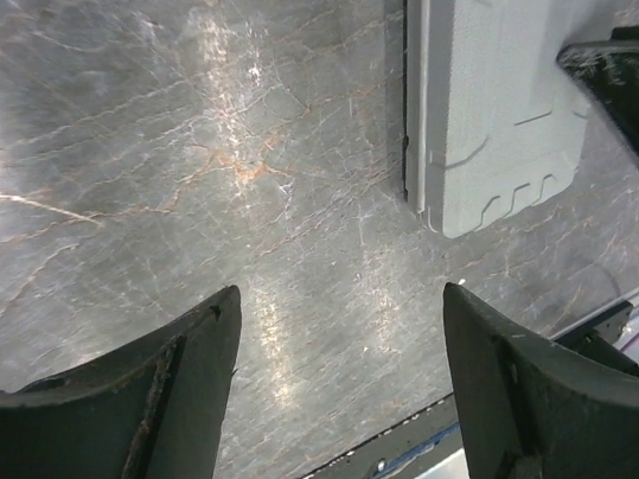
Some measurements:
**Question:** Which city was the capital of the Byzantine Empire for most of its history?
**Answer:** Constantinople was its capital for most of its history.

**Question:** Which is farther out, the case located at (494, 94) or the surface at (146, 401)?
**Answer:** case located at (494, 94)

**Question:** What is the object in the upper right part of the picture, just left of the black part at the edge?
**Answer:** It looks like a grey plastic case with rounded corners.

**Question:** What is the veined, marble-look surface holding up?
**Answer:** A grey plastic case is resting on it.

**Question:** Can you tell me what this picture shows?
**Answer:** It shows a grey, box-like case lying on a shiny, veined marble-look surface, with two dark gripper fingers at the bottom of the view.

